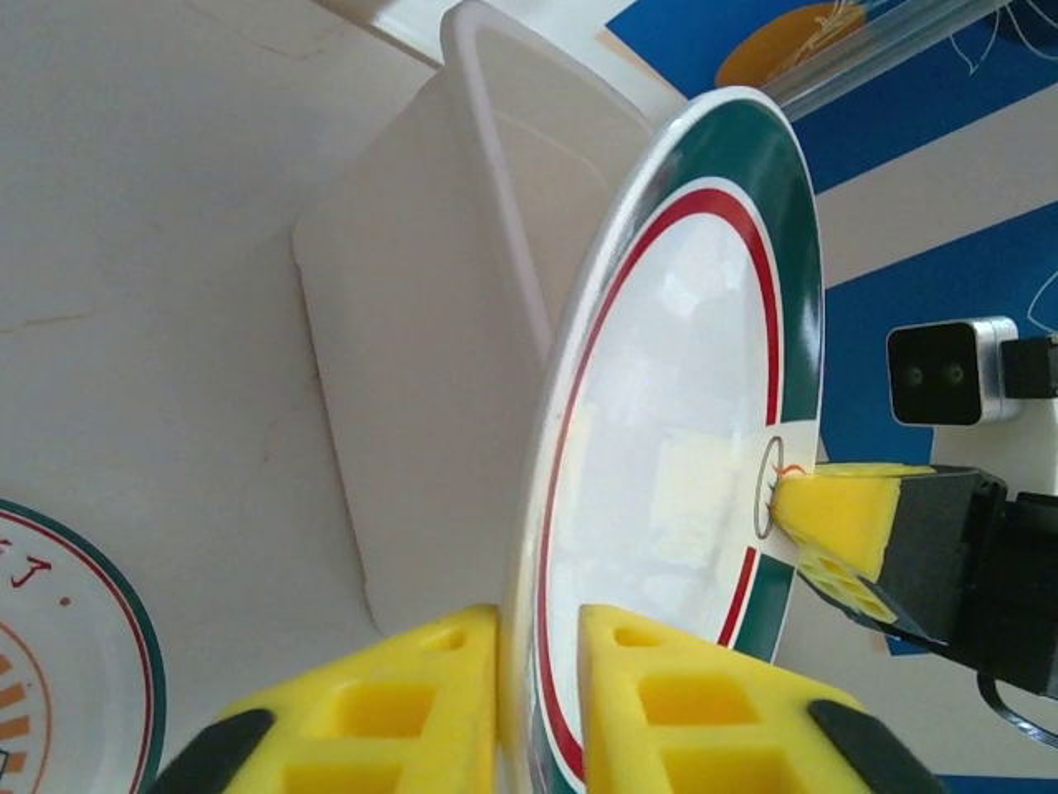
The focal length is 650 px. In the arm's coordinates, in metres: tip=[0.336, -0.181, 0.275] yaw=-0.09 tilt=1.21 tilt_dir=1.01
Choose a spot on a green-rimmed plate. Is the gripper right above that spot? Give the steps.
Green-rimmed plate: at (662, 416)
Where the gripper would land: (8, 727)
Gap right in the picture ≈ 0.052 m
Gap up in the picture ≈ 0.060 m
Picture right, in the arm's axes = (cos(yaw), sin(yaw)) = (cos(-0.09), sin(-0.09)) = (0.996, -0.090)
Picture up, in the arm's axes = (-sin(yaw), cos(yaw)) = (0.090, 0.996)
Move = gap right × picture right + gap up × picture up = 0.052 × (0.996, -0.090) + 0.060 × (0.090, 0.996) = (0.057, 0.055) m
New position = tip + move = (0.336, -0.181) + (0.057, 0.055) = (0.393, -0.126) m
Length of the move = √(0.057² + 0.055²) = 0.079 m
Lined up (within 0.02 m)? 0.079 ≥ 0.02, so no
